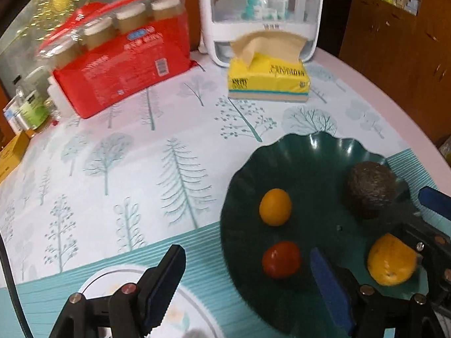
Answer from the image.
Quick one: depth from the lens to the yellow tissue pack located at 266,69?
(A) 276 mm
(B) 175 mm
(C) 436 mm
A

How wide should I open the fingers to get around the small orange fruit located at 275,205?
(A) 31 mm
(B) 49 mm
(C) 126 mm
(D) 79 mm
A

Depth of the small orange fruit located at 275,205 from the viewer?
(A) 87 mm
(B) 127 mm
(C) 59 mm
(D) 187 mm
D

